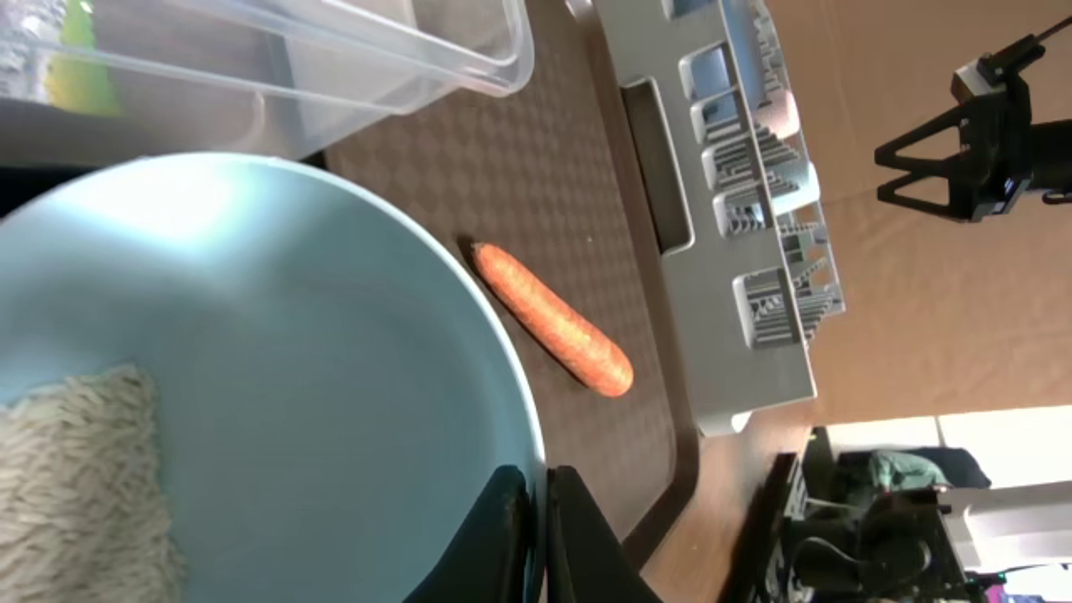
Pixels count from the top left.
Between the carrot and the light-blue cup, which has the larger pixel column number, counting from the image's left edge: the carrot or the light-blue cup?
The carrot

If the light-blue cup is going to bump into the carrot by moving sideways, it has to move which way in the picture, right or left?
Right

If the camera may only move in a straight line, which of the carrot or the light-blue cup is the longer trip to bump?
The carrot

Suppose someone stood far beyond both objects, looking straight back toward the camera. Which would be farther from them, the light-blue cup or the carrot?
The light-blue cup

